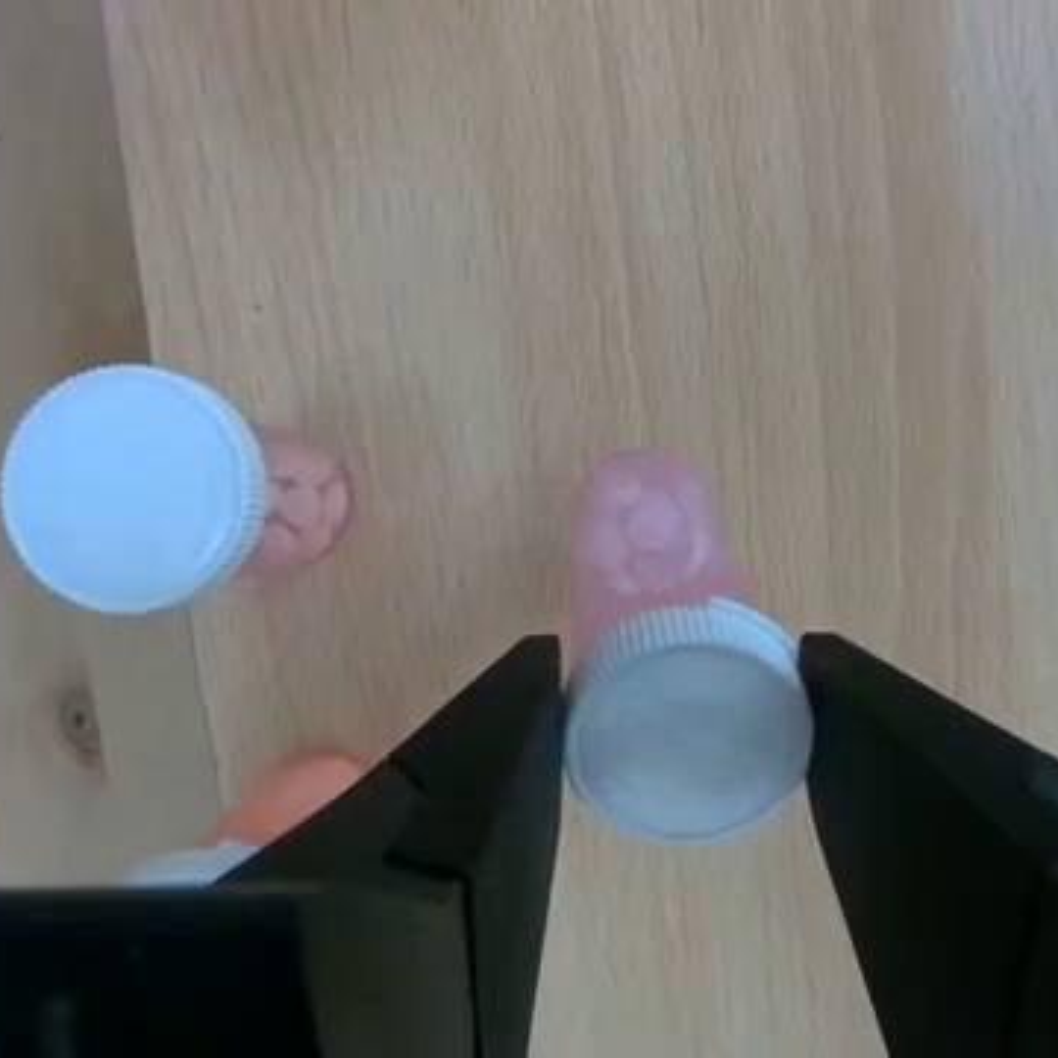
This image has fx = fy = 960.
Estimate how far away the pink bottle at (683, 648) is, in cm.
10.0
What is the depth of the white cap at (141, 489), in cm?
9.8
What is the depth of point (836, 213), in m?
0.167
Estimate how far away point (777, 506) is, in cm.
16.7
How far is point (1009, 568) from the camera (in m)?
0.170
